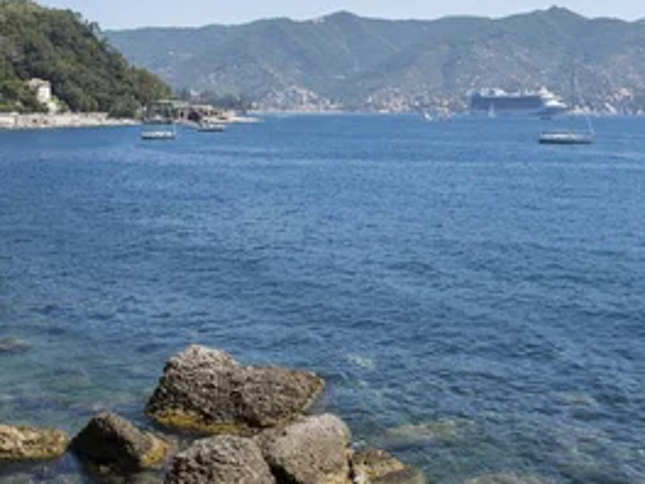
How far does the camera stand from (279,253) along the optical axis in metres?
63.8

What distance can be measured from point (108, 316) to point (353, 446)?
20472mm

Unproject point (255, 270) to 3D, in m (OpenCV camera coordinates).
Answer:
(-4.20, 1.80, 57.44)

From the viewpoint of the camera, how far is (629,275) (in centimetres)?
5608

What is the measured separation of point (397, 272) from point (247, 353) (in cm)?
2017

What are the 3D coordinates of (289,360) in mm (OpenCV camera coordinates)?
(-1348, 4884, 37440)

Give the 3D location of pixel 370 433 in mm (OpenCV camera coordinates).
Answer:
(1550, 6244, 29500)

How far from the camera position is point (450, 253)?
64.1 metres

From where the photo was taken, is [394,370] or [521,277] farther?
[521,277]

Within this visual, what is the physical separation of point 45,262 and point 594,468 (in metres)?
41.7

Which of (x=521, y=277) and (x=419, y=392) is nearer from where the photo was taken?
(x=419, y=392)

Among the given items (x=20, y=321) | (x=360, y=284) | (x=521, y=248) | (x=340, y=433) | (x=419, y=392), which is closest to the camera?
(x=340, y=433)

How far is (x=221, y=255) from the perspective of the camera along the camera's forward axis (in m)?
62.7

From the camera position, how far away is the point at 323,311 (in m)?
46.3

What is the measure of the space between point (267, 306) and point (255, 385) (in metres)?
17.5

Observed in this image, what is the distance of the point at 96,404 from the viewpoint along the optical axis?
104ft

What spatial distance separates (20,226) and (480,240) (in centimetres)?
3756

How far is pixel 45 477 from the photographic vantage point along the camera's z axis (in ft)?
83.0

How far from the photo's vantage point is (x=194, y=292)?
167ft

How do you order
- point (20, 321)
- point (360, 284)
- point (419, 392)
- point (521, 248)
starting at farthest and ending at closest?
point (521, 248) → point (360, 284) → point (20, 321) → point (419, 392)

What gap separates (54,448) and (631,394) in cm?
2041

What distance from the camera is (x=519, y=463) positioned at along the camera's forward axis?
2719cm

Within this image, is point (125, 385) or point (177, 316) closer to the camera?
point (125, 385)
